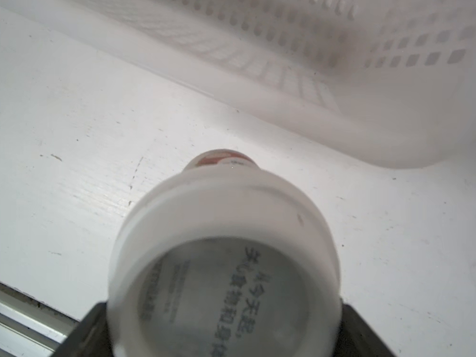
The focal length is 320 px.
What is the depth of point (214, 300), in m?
0.087
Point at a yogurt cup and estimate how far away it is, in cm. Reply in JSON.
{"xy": [224, 303], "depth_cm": 8.8}
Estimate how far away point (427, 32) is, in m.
0.163
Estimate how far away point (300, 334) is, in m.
0.087
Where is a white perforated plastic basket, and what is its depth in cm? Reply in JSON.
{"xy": [361, 30], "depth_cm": 22.3}
